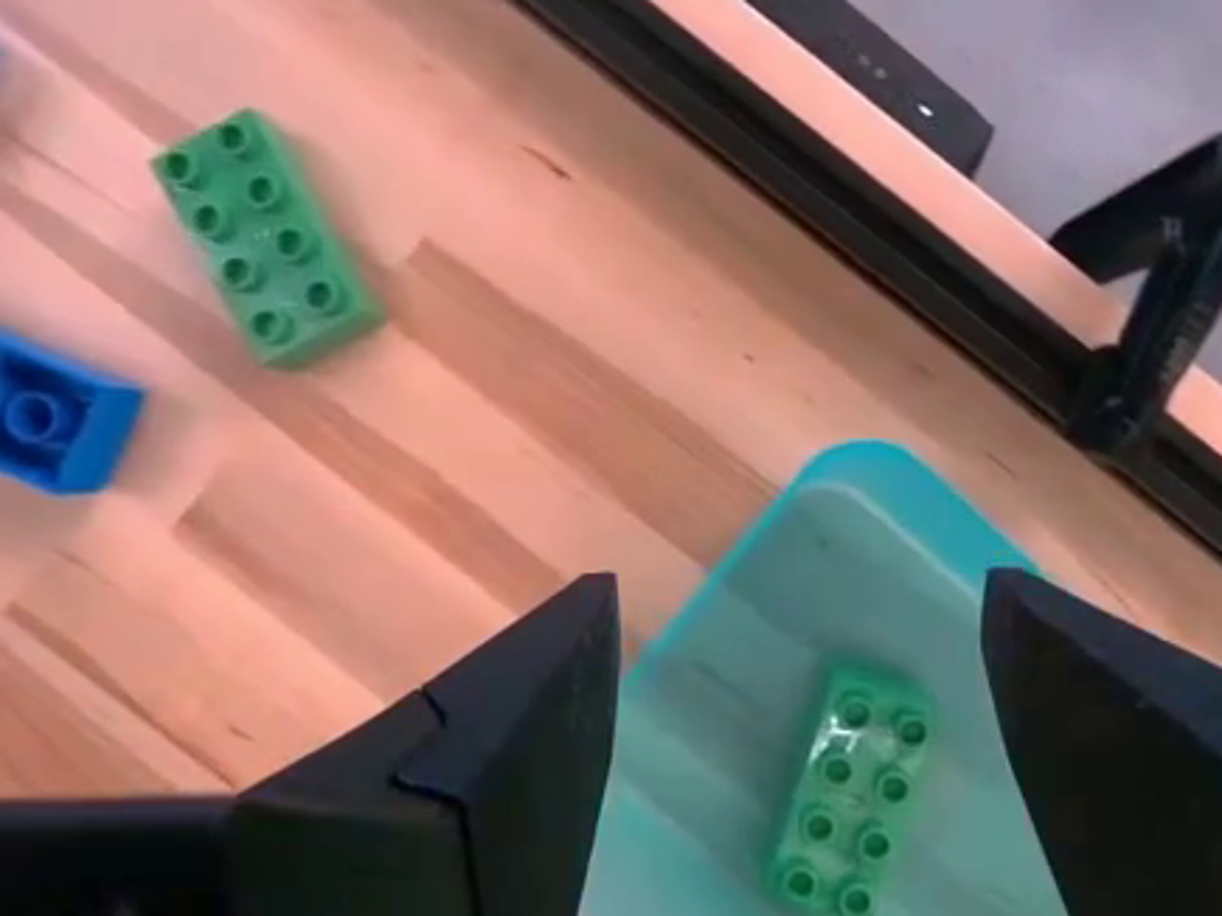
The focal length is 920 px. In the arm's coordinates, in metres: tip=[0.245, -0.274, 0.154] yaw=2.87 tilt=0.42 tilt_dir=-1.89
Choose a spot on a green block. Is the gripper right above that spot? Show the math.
Green block: at (299, 299)
Going straight down, the gripper lands at: (747, 545)
Error right in the image: about -0.123 m
Error up in the image: about 0.068 m
Image right, in the arm's axes = (cos(yaw), sin(yaw)) = (cos(2.87), sin(2.87)) = (-0.963, 0.268)
Image up, in the arm's axes = (-sin(yaw), cos(yaw)) = (-0.268, -0.963)
Move = error right * image right + error up * image up = -0.123 * (-0.963, 0.268) + 0.068 * (-0.268, -0.963) = (0.100, -0.098) m
Target = tip + move = (0.245, -0.274) + (0.100, -0.098) = (0.345, -0.372) m
Length of the move = sqrt(0.100^2 + (-0.098)^2) = 0.140 m
Lined up (within 0.02 m)? 0.140 >= 0.02, so no
